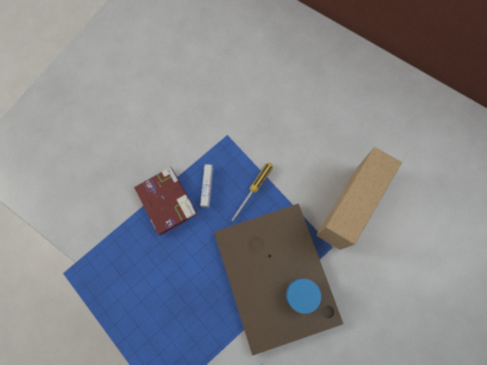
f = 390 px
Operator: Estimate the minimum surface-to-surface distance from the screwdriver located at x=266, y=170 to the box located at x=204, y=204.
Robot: Around 0.04 m.
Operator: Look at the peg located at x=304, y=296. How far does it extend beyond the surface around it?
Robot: Around 0.03 m.
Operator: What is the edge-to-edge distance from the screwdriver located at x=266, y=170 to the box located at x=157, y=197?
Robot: Around 0.06 m.
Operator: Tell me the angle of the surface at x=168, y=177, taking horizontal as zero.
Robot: Around 0 deg.
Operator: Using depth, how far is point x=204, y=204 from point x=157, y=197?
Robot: Around 0.08 m.
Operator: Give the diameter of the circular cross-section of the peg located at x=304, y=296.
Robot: Around 0.05 m.
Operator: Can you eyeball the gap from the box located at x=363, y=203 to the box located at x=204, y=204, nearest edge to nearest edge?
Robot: Around 0.18 m.
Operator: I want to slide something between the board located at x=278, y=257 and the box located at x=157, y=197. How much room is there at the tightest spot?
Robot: Around 0.04 m.
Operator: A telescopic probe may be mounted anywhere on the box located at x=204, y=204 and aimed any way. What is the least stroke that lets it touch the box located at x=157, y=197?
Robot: Around 0.01 m.
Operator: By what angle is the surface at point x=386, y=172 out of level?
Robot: Around 0 deg.
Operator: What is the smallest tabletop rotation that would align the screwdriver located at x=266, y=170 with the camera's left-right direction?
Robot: Around 56 deg.
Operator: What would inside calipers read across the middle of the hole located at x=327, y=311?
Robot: Around 0.02 m.
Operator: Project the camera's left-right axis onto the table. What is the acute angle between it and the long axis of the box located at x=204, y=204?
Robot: Around 86 deg.
